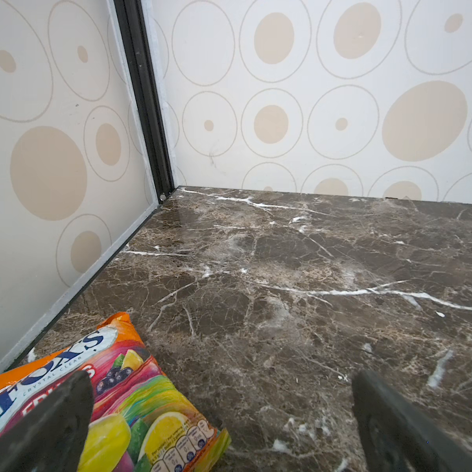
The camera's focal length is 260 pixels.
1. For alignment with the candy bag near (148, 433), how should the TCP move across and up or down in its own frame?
43 millimeters to the left and 80 millimeters down.
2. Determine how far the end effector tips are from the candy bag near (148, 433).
96 millimeters.
